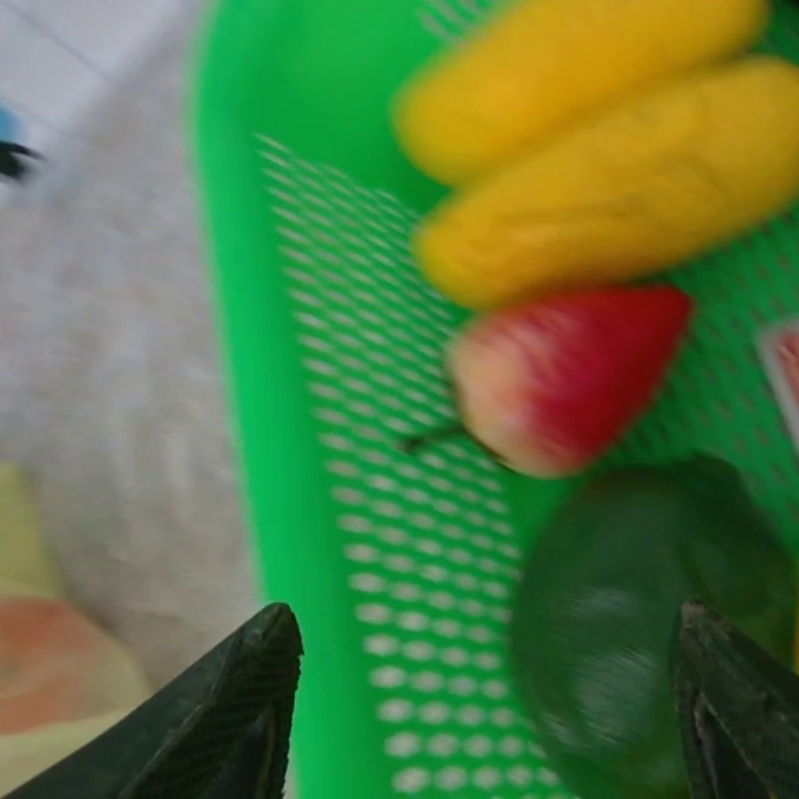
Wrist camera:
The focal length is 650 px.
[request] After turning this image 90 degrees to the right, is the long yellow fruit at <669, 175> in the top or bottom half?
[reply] bottom
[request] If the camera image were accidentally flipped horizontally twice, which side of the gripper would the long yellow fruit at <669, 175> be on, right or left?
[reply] right
